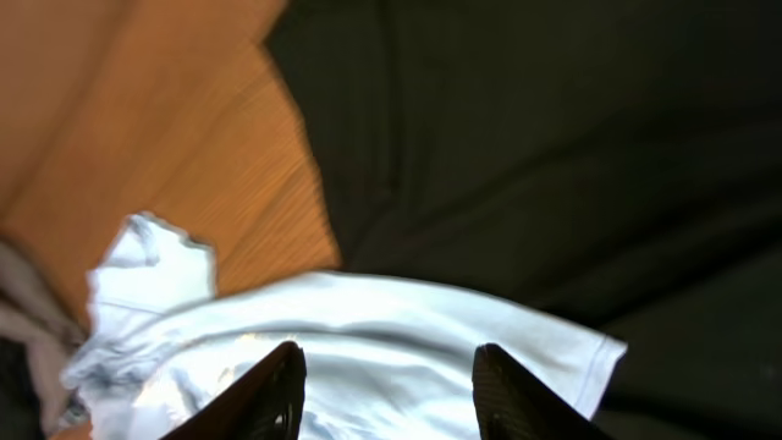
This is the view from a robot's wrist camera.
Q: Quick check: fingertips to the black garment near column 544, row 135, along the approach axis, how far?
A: approx. 23 centimeters
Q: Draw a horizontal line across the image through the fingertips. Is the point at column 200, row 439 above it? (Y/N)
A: N
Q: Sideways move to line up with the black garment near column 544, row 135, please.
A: 12 centimeters to the right
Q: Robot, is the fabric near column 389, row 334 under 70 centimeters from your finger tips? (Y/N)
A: Y
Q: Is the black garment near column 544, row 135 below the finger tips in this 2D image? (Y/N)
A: N
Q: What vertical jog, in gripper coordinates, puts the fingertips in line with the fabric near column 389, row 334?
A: 20 centimeters down
